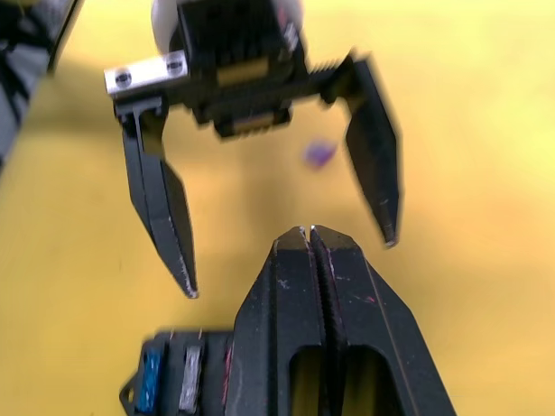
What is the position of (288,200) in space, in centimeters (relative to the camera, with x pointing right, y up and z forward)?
(0.6, 0.4, 20.2)

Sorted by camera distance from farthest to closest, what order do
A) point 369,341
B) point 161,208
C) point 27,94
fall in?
point 27,94 → point 161,208 → point 369,341

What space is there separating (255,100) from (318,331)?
4.62 inches

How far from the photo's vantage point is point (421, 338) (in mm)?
62

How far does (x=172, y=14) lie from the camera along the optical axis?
0.433ft

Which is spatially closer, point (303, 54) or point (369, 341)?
point (369, 341)

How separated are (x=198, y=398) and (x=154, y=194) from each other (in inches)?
2.92

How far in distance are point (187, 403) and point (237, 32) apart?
5.21 inches

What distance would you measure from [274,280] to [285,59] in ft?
0.310

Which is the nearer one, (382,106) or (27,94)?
(382,106)

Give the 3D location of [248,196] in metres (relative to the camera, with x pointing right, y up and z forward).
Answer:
(-0.017, 0.007, 0.202)

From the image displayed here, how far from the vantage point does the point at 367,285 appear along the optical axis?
0.068 metres

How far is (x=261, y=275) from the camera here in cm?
7.4

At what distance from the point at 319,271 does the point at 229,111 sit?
104 millimetres

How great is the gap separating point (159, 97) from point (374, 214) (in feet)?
0.307

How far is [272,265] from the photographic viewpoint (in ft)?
0.245

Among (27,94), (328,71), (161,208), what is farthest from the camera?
(27,94)

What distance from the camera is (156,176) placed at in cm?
12.2

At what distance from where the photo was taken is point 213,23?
128mm

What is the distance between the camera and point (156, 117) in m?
0.138

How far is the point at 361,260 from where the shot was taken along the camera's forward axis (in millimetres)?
73

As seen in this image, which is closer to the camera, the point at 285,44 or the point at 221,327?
the point at 285,44

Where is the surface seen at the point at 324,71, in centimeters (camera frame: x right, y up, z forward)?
(2.0, 5.9, 15.0)
